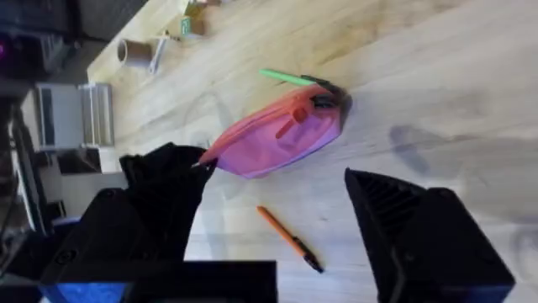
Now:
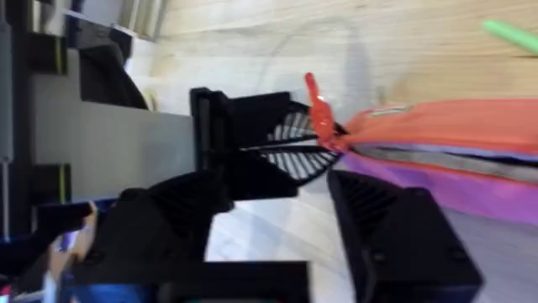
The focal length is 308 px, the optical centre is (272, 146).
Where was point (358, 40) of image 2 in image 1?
[219, 100]
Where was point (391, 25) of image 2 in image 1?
[229, 87]
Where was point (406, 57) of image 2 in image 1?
[241, 101]
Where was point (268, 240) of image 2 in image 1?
[219, 245]
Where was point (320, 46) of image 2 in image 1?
[204, 110]
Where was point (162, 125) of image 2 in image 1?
[105, 179]
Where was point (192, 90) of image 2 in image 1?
[120, 157]
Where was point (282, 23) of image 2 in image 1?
[182, 104]
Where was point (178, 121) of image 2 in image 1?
[114, 175]
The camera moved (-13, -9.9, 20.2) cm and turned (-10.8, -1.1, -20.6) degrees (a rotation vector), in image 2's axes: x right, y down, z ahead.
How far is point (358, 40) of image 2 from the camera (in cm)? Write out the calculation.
In image 1: (219, 100)
Lens distortion: small
With the camera's turn undone = (219, 100) rotated by (10.8, 1.1, 20.6) degrees = (254, 24)
Shift in x = 254 − 358 = -104 px
Pixels from centre = 254 − 272 = -18 px
Depth = (focal length × move right − pixels from centre × move ahead) ÷ shift = (308 × (-13) − (-18) × 20.2) ÷ (-104) = (-4004 − (-363.6)) ÷ (-104) = -3640.4 ÷ (-104) = 35.0 cm
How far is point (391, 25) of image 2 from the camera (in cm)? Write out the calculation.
In image 1: (229, 87)
Lens distortion: small
With the camera's turn undone = (229, 87) rotated by (10.8, 1.1, 20.6) degrees = (268, 14)
Shift in x = 268 − 391 = -123 px
Pixels from centre = 268 − 272 = -4 px
Depth = (focal length × move right − pixels from centre × move ahead) ÷ shift = (308 × (-13) − (-4) × 20.2) ÷ (-123) = (-4004 − (-80.8)) ÷ (-123) = -3923.2 ÷ (-123) = 31.9 cm
